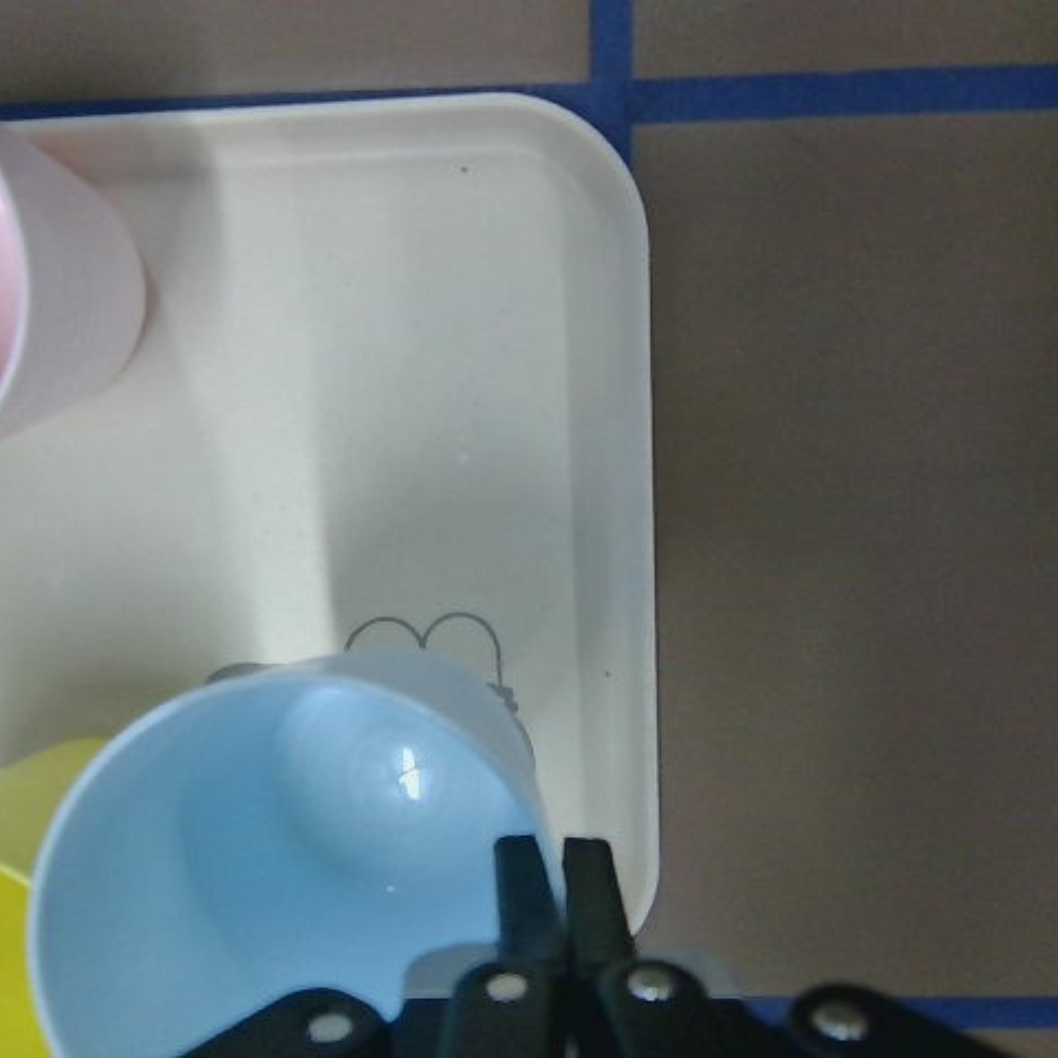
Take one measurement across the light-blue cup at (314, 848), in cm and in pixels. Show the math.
Actual size ≈ 7.4 cm
Endpoints: (31, 903), (539, 805)
Size in pixels = sqrt((539 - 31)^2 + (903 - 805)^2) = 517 px
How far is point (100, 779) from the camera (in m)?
0.154
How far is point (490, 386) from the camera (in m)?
0.252
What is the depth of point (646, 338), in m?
0.246
